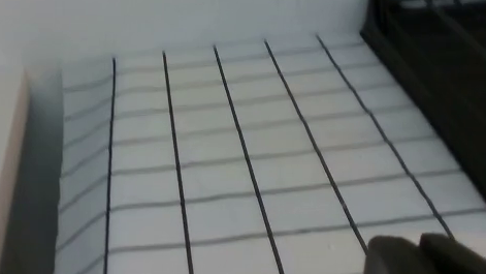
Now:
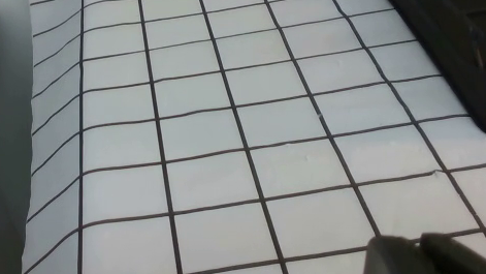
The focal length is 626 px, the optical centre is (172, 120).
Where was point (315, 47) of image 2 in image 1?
[338, 139]
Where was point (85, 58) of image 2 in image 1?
[114, 141]
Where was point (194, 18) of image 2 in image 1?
[220, 108]
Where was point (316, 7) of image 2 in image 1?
[339, 102]
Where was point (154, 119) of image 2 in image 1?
[179, 202]
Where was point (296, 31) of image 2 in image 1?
[320, 124]
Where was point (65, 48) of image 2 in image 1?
[95, 131]
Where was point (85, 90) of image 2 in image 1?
[113, 172]
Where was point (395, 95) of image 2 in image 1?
[418, 188]
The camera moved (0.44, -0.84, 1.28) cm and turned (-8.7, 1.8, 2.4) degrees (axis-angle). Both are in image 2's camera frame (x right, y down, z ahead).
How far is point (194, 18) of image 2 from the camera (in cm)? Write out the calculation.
In image 1: (220, 108)
Lens distortion: small
Corrected for the turn = (220, 108) rotated by (8.7, -1.8, -2.4) degrees = (198, 10)
Disparity in y = 10 - 18 = -8 px, too small to triangulate
Depth ≈ 49.5 cm
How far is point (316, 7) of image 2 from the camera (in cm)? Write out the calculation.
In image 1: (339, 102)
Lens distortion: small
Corrected for the turn = (339, 102) rotated by (8.7, -1.8, -2.4) degrees = (318, 0)
Disparity in y = 0 - 7 = -7 px, too small to triangulate
Depth ≈ 48.7 cm
